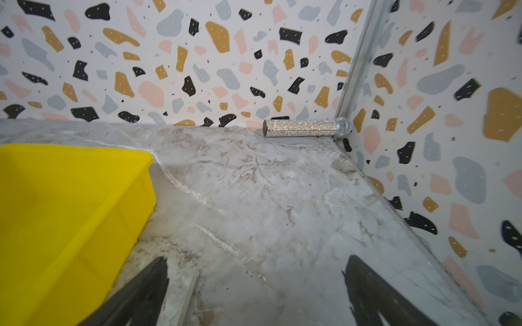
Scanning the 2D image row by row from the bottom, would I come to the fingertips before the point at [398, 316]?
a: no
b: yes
a: no
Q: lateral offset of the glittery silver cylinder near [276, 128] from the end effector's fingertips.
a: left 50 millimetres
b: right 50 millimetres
b: right 50 millimetres
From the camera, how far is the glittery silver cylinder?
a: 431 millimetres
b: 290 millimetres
a: 431 millimetres
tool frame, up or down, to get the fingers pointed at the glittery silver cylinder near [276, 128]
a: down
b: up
a: down
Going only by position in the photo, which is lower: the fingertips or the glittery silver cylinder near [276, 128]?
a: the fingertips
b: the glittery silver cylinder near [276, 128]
a: the fingertips
